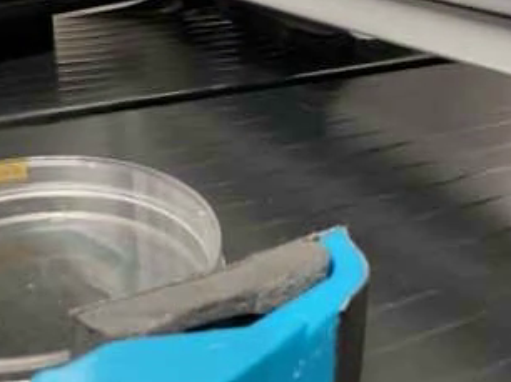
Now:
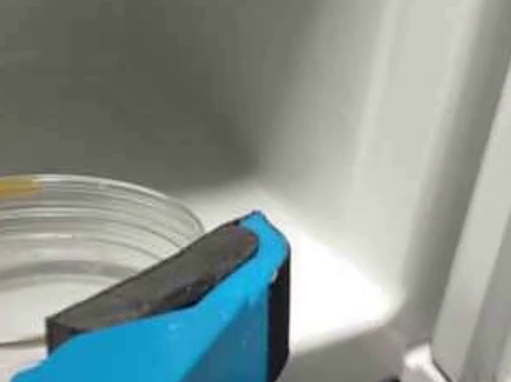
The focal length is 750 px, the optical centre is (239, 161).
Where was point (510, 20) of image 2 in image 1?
out of view
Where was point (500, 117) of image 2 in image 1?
out of view
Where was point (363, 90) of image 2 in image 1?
out of view
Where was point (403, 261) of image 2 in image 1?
out of view
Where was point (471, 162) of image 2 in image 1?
out of view
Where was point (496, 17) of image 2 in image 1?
out of view
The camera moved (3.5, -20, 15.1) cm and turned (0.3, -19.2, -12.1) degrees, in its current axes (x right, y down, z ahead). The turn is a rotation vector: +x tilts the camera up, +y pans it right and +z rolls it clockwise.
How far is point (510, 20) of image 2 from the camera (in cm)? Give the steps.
Match in image 1: out of view, so can't triangulate
Depth by eye ~ 21.6 cm
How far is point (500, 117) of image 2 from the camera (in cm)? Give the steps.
Match in image 1: out of view, so can't triangulate
Depth by eye ~ 22.4 cm
